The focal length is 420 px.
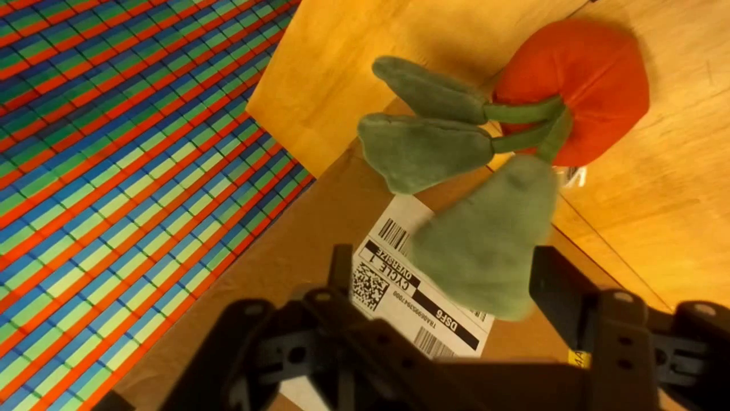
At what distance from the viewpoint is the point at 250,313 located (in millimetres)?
109

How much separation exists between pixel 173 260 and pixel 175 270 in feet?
0.048

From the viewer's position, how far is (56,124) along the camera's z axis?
586 mm

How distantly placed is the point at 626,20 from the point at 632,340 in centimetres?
21.5

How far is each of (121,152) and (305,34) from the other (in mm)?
412

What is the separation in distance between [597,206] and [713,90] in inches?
4.34

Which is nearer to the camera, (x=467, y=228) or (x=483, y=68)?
(x=467, y=228)

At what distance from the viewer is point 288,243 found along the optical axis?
0.244m

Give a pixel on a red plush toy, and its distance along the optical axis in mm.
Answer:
(587,85), 223 mm

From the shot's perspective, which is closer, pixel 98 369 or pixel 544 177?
pixel 544 177

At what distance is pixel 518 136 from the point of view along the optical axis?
9.70 inches

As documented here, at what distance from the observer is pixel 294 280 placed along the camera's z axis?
234mm

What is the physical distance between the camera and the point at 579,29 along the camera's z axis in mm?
222

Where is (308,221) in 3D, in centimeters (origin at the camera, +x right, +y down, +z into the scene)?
(-3.6, 0.8, 25.6)

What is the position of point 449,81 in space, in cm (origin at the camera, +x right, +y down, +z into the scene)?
(5.1, -7.7, 25.6)

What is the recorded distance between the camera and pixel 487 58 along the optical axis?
291mm

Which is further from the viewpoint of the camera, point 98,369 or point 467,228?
point 98,369

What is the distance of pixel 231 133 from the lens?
72.7 centimetres
